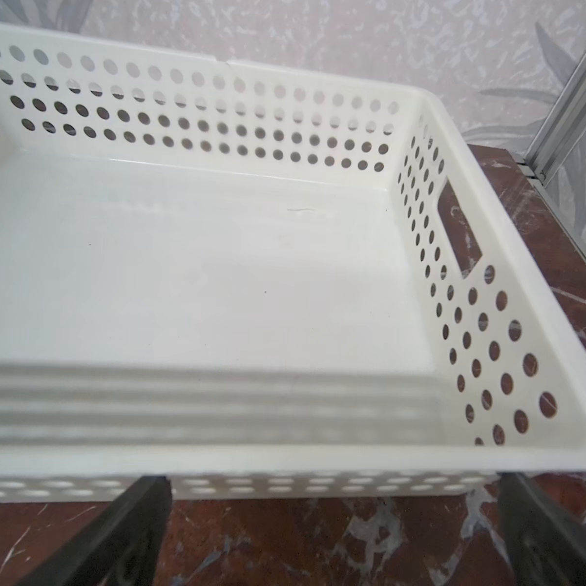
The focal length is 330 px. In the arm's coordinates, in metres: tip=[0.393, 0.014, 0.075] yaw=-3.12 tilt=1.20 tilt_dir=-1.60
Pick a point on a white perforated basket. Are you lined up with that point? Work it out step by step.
White perforated basket: pixel (173, 287)
Spot straight below the gripper: (312, 525)
Offset right in the image ≈ -0.091 m
Offset up in the image ≈ 0.112 m
Image right, in the arm's axes = (cos(yaw), sin(yaw)) = (cos(-3.12), sin(-3.12)) = (-1.000, -0.022)
Image up, in the arm's axes = (-sin(yaw), cos(yaw)) = (0.022, -1.000)
Move = offset right · image right + offset up · image up = -0.091 · (-1.000, -0.022) + 0.112 · (0.022, -1.000) = (0.093, -0.110) m
Goal = tip + move = (0.393, 0.014) + (0.093, -0.110) = (0.486, -0.096) m
Distance to move = √(0.093² + (-0.110)²) = 0.144 m
Lined up (within 0.02 m)? 0.144 ≥ 0.02, so no
